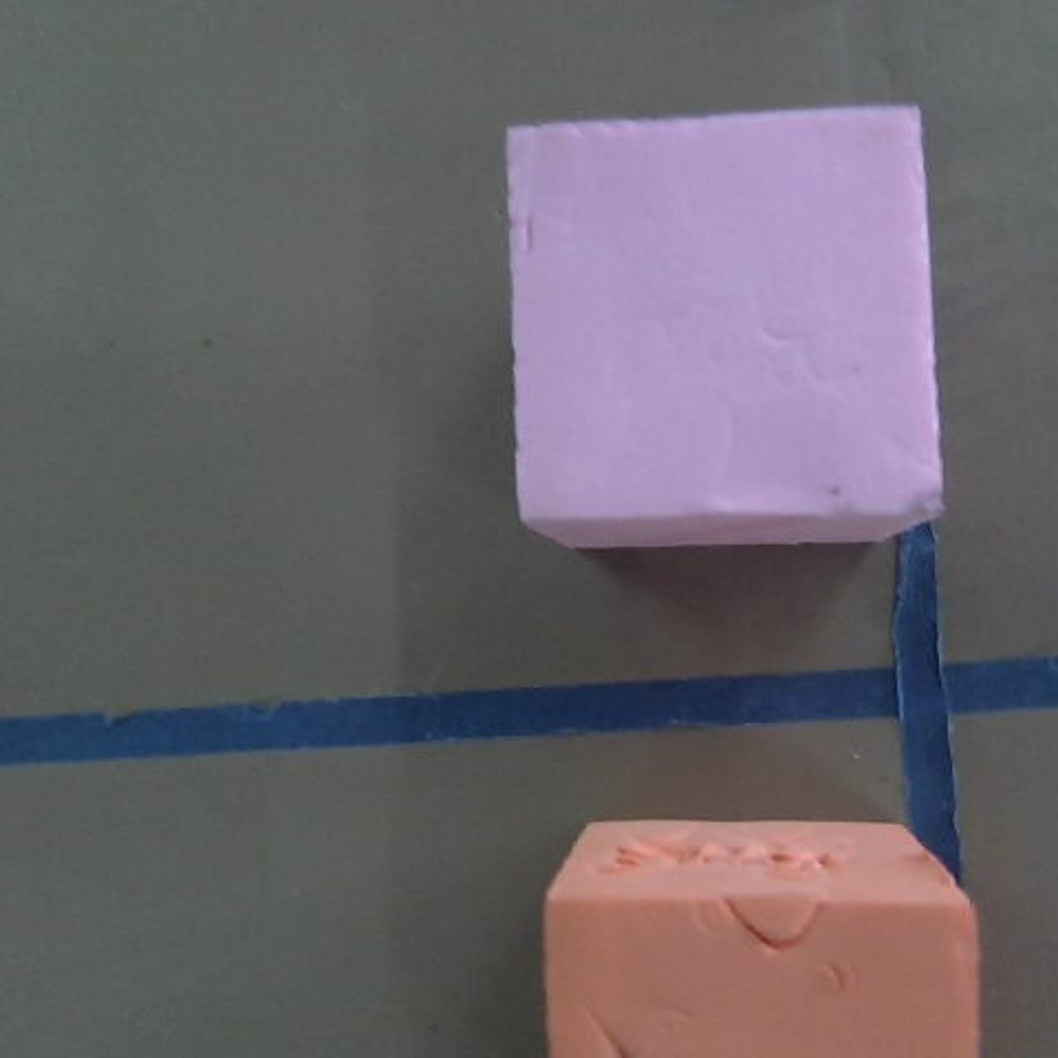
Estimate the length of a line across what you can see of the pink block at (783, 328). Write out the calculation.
Real span: about 6.3 cm
Edge pixels: (514, 343), (930, 320)
Span in pixels = sqrt((930 - 514)^2 + (343 - 320)^2) = 417 px
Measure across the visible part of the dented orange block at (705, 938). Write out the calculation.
Real span: about 6.3 cm
Edge pixels: (545, 938), (975, 938)
Span in pixels = 975 - 545 = 430 px
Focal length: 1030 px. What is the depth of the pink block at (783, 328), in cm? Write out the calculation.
Depth = focal length * real span / span in pixels = 1030 * 6.3 / 417 = 15.6 cm
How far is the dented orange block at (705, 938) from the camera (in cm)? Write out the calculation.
Depth = focal length * real span / span in pixels = 1030 * 6.3 / 430 = 15.1 cm
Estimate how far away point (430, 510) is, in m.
0.221
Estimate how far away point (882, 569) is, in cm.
21.3
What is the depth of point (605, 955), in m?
0.153
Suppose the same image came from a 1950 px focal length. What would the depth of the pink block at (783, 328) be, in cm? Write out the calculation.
Depth = focal length * real span / span in pixels = 1950 * 6.3 / 417 = 29.5 cm
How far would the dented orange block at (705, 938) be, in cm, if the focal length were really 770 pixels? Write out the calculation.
Depth = focal length * real span / span in pixels = 770 * 6.3 / 430 = 11.3 cm
